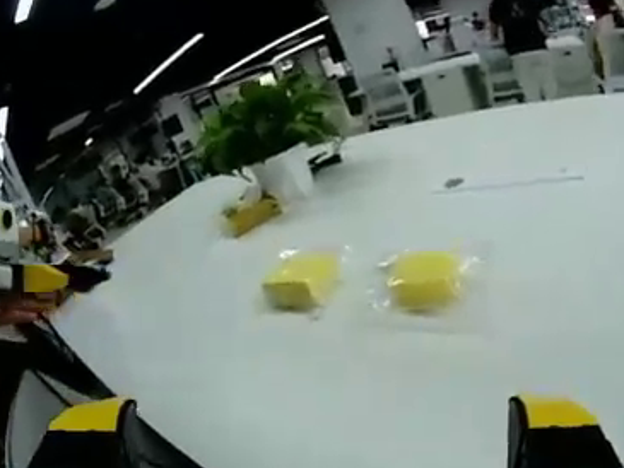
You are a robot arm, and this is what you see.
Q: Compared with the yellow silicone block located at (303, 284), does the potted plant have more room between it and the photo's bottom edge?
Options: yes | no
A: yes
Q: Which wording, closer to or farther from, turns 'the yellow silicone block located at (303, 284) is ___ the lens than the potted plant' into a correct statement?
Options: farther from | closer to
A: closer to
